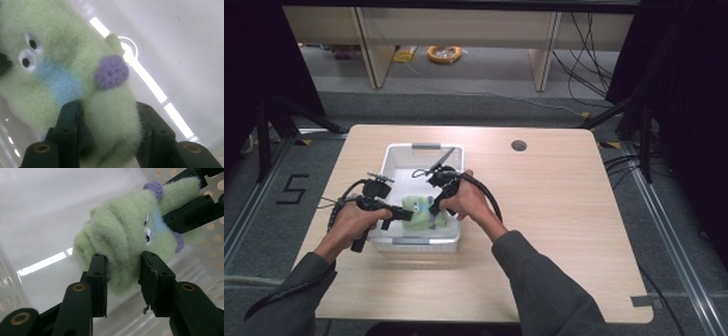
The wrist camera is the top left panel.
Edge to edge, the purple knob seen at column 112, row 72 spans 0.7 inches.
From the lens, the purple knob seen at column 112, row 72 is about 3.7 inches away.
